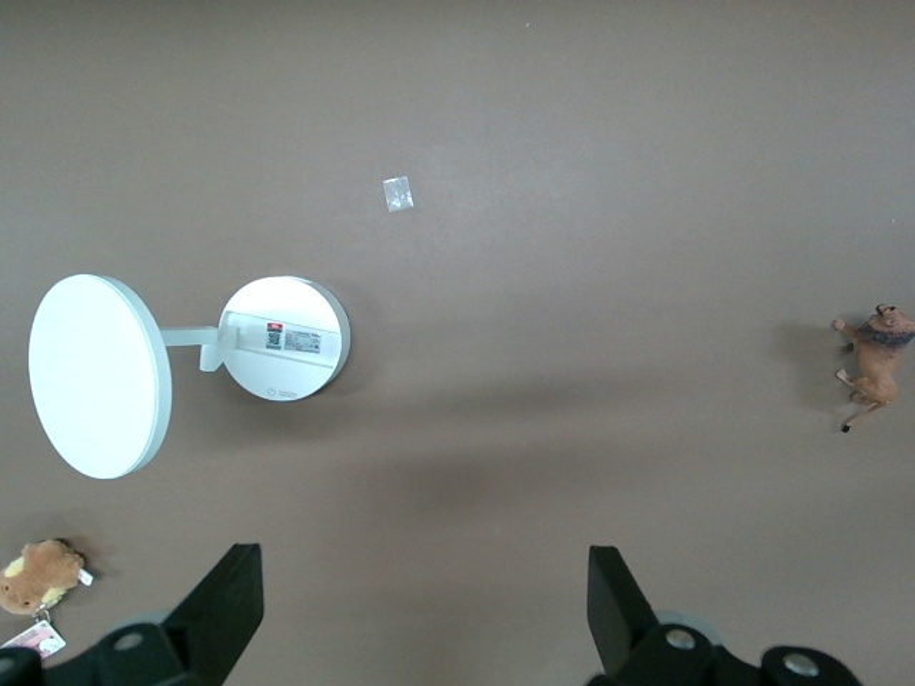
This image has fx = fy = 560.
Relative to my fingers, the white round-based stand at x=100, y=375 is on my left.
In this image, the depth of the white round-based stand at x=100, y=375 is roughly 0.308 m.
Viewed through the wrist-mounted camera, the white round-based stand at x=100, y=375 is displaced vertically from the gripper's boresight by 0.035 m up.
